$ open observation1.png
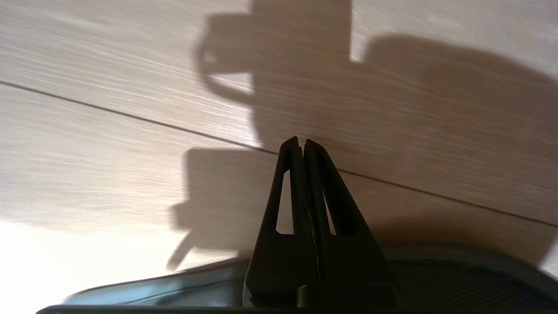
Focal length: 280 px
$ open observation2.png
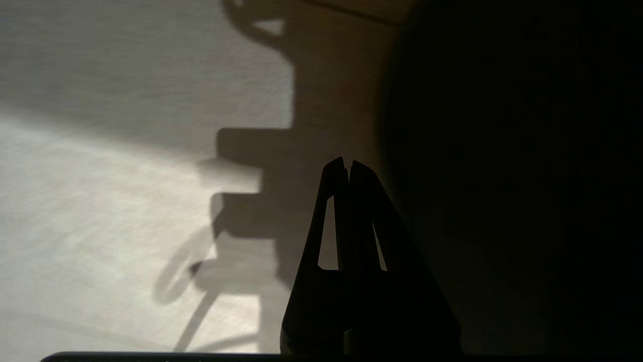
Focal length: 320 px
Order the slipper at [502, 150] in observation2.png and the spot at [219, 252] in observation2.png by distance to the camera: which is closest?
The slipper at [502, 150] in observation2.png.
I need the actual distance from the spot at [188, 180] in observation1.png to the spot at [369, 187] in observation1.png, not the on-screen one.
Around 88 mm.
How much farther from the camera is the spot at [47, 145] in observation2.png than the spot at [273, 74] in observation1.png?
29 mm.
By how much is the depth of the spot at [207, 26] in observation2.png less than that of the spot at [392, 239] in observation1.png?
20 mm.
